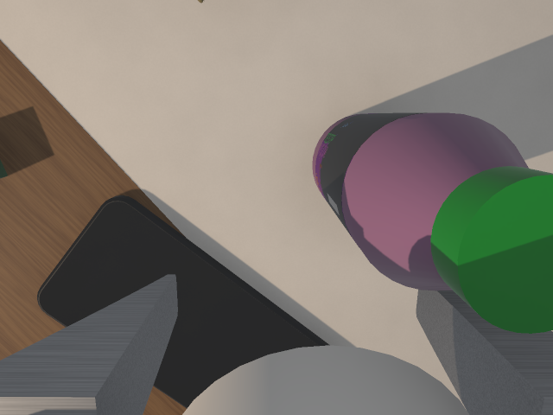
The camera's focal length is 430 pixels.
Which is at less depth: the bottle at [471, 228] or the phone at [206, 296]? The bottle
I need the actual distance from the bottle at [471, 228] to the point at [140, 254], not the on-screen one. 18.0 cm
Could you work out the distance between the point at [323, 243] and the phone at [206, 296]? 6.8 cm
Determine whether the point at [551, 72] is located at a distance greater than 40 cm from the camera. No
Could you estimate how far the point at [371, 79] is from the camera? 21.5 cm
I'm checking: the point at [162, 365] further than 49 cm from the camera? No
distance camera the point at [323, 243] 23.2 cm
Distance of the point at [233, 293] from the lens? 22.7 cm
